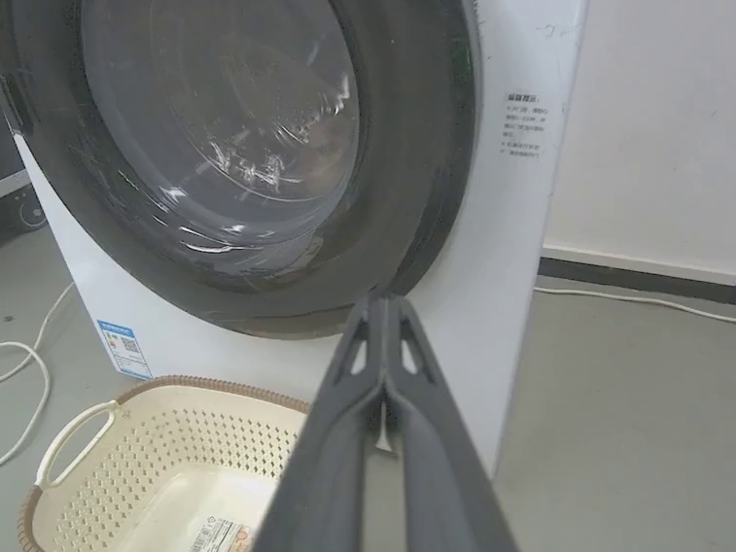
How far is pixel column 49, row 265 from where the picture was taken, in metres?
roughly 1.150 metres
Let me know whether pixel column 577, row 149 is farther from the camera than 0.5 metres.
yes
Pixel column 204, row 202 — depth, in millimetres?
roughly 555 millimetres
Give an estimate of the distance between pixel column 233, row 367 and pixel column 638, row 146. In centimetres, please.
roughly 76.8 centimetres
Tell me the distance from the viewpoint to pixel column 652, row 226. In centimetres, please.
roughly 88.9 centimetres
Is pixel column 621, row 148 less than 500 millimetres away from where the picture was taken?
no
